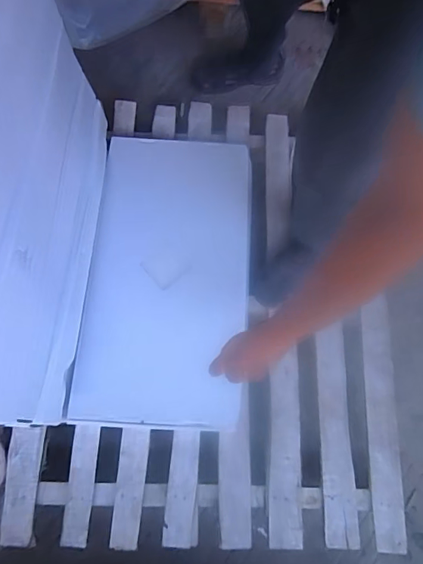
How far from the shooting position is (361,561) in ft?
2.922

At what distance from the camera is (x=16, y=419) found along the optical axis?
23.52 inches

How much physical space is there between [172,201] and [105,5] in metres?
0.780

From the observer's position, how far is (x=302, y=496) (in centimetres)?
83.1

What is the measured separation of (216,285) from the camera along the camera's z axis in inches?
35.24

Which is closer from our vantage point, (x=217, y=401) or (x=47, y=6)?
(x=47, y=6)

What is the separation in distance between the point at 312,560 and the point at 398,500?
0.233 metres

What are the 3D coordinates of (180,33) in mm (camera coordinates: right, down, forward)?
(-98, -779, 1331)

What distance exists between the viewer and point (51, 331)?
0.688 metres

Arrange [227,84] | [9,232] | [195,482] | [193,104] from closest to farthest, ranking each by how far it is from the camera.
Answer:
1. [9,232]
2. [195,482]
3. [193,104]
4. [227,84]

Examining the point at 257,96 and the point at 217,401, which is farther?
the point at 257,96

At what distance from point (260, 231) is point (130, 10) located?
0.840 m

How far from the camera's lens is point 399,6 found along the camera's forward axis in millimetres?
452

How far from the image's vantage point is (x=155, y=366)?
84.7cm

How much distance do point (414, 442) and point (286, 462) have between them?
0.341 metres

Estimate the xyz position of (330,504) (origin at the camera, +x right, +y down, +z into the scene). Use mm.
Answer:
(231, 431, 822)

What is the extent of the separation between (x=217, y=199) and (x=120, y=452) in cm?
57.1

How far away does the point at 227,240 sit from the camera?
3.043 feet

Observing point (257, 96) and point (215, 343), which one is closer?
point (215, 343)

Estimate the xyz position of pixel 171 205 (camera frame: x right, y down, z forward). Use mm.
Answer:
(-90, -169, 944)

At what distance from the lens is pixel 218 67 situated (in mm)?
1304

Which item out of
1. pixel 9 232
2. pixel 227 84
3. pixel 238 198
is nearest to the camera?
pixel 9 232

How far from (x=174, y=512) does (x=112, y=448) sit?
16.9 centimetres
